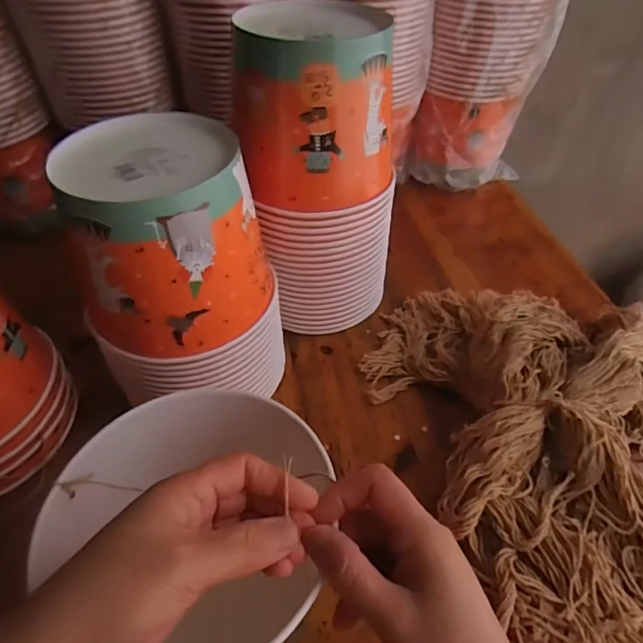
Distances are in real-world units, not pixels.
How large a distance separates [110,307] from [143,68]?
355mm

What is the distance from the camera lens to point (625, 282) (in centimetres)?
122.6

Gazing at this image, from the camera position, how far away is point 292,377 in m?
0.491

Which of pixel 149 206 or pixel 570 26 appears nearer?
pixel 149 206

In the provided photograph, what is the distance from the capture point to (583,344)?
0.461 metres

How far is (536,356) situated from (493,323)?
0.050 meters

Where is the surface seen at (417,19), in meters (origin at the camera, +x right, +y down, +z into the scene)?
(0.113, -0.356, 0.563)

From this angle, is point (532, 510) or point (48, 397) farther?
point (48, 397)

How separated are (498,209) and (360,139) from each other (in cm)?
37.8

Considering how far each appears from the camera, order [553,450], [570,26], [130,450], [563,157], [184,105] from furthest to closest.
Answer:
[563,157]
[570,26]
[184,105]
[553,450]
[130,450]

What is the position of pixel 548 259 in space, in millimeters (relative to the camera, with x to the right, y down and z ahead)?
(290, -80, 612)

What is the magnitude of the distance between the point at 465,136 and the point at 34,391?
0.645 meters

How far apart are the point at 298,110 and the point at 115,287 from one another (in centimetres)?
19.3

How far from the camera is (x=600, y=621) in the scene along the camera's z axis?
294mm

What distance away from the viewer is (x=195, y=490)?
0.747 ft

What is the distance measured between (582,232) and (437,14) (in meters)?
0.689

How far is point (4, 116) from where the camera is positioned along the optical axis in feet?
1.820

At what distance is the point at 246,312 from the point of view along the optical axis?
382 millimetres

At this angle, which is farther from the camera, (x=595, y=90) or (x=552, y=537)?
(x=595, y=90)

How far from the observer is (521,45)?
1.951 ft

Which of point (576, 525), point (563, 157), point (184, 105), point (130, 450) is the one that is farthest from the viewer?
point (563, 157)

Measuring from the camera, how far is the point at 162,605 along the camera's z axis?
0.629ft

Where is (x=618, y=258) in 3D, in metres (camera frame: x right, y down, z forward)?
(0.718, -0.153, 1.162)
